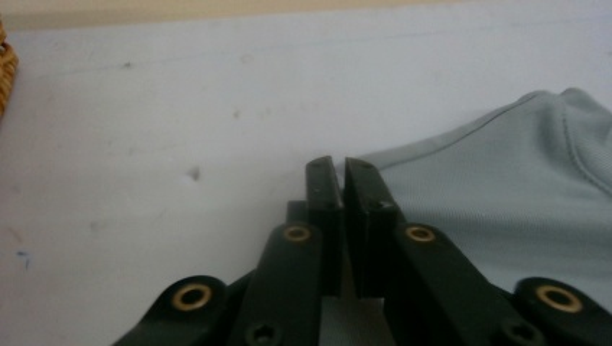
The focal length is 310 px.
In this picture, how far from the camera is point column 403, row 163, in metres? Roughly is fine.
Depth: 0.11 m.
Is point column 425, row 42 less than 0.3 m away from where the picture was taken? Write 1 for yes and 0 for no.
1
